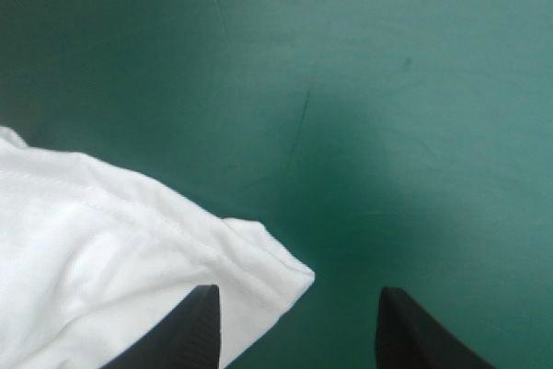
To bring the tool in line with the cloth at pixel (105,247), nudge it left.
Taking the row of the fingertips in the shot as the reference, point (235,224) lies above it.
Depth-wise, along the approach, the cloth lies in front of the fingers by 52 mm.
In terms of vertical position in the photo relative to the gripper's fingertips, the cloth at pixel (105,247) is further up.
